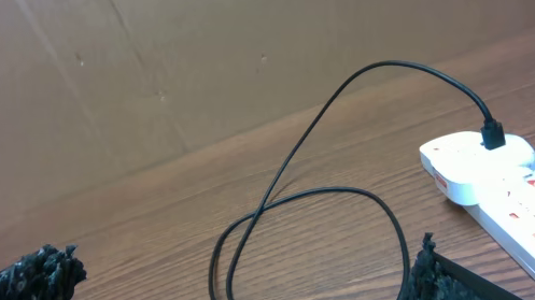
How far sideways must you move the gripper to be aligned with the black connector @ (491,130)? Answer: 19.1 cm right
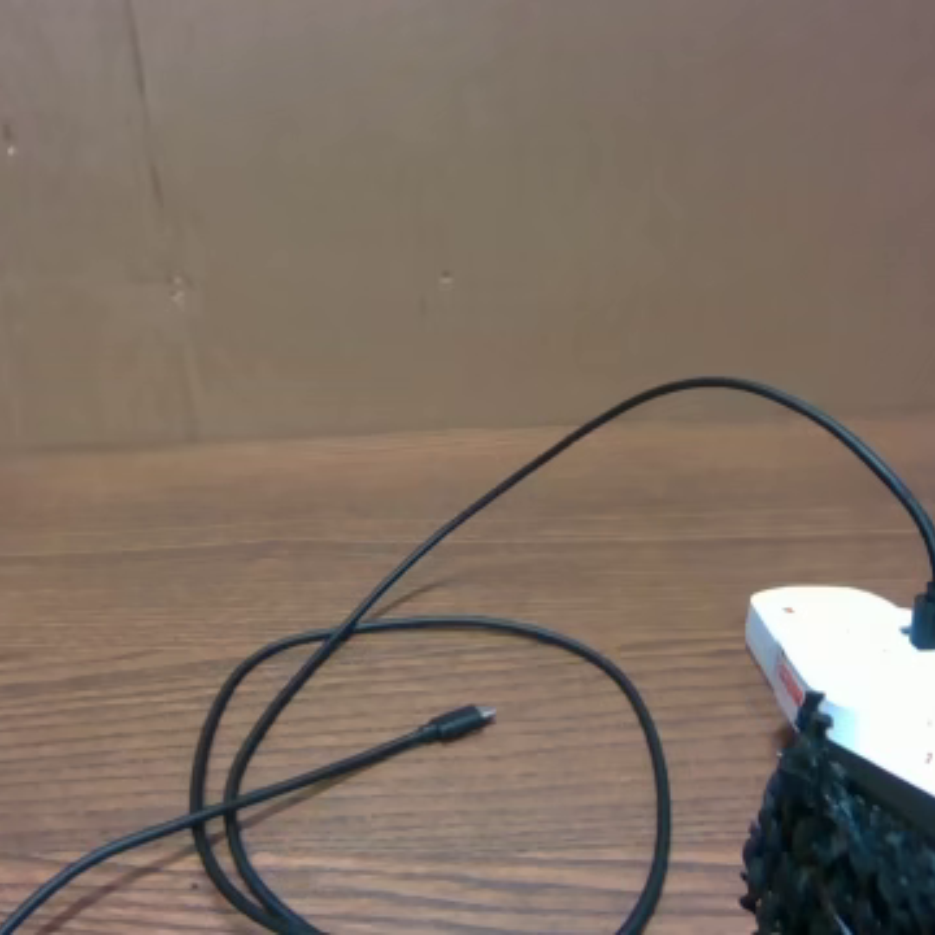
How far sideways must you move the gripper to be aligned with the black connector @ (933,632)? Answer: 19.3 cm right
